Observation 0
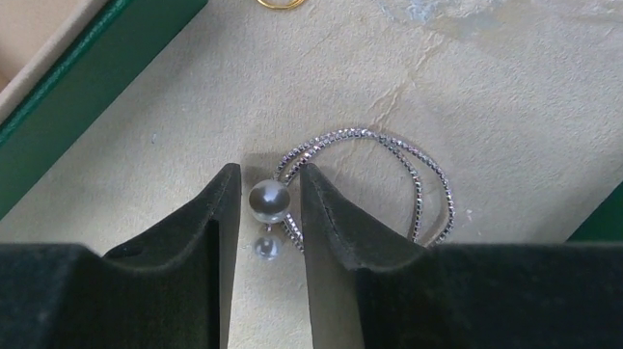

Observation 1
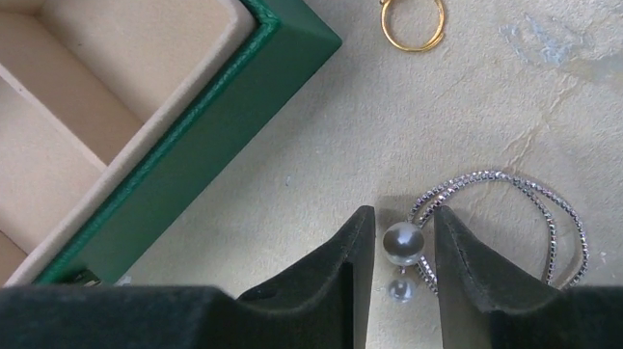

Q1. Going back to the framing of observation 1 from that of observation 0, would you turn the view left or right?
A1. Left.

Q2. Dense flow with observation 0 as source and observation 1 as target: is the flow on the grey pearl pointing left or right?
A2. Right.

